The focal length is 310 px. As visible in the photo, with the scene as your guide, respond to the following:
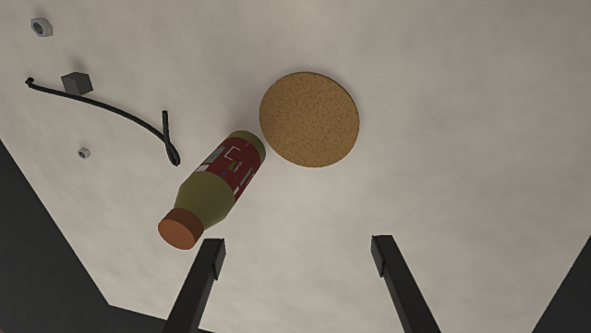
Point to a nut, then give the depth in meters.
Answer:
[42, 27], 0.305 meters

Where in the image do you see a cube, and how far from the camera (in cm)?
(77,83), 32.1 cm

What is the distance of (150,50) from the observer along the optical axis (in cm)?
29.5

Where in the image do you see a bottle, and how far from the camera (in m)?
(212, 189), 0.244 m

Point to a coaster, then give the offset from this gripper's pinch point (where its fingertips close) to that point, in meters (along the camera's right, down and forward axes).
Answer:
(309, 119), offset (0.012, -0.083, 0.121)

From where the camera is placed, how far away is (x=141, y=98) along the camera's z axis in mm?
329

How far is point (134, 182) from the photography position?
0.409 metres

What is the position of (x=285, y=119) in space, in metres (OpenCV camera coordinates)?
(-0.009, -0.043, 0.290)

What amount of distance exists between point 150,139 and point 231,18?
0.176m

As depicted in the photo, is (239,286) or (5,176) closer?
(239,286)

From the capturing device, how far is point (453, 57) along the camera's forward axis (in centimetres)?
22.8

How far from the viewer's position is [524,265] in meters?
0.308

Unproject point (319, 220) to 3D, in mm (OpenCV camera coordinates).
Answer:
(27, 61, 353)

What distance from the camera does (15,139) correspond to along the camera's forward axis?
0.430m

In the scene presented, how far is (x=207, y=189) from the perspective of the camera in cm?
24.2

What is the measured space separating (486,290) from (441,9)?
0.294 m

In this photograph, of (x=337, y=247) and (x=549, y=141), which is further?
(x=337, y=247)

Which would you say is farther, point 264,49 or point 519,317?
point 519,317

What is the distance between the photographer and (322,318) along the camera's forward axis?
458mm

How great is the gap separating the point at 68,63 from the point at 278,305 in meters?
0.409

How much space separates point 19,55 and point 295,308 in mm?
466
